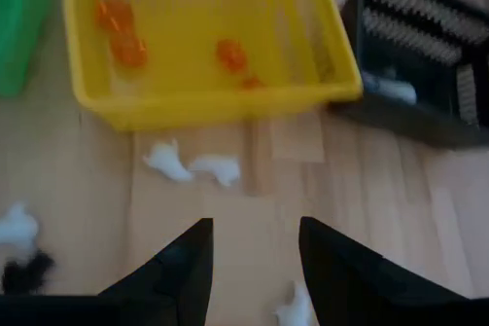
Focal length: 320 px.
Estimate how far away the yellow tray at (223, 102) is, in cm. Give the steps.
Real size ≈ 15.1 cm
Edges: (70, 66), (356, 66)
Apparent size = 356 − 70 = 286 px
Depth = focal length × real size / apparent size = 320 × 15.1 / 286 = 16.9 cm
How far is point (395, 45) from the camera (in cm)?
27.3
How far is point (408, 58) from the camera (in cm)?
27.9
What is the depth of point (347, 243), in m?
0.08
